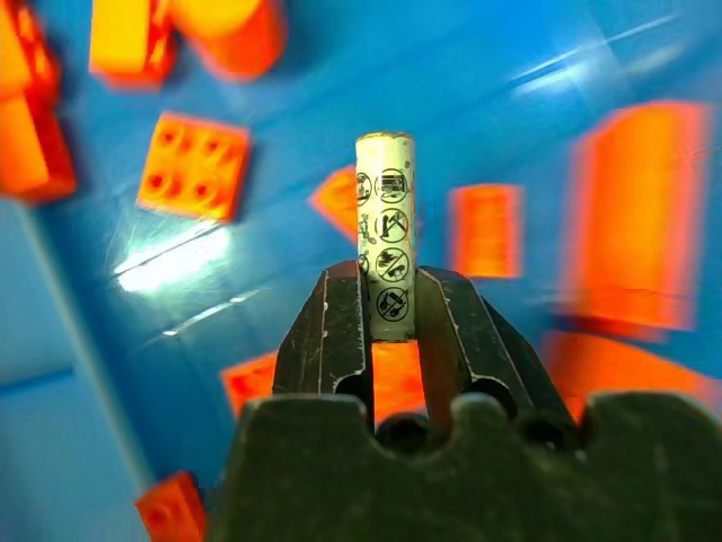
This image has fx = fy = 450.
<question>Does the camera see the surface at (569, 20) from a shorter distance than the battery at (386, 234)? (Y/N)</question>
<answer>N.</answer>
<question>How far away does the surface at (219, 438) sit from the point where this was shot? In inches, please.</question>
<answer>Roughly 5.9in.</answer>
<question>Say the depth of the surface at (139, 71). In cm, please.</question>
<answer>Roughly 14.3cm.</answer>
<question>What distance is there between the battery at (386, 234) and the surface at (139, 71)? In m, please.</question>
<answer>Roughly 0.103m.</answer>
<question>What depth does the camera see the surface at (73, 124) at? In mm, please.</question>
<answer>Roughly 154mm.</answer>
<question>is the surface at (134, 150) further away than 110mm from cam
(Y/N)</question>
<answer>Y.</answer>
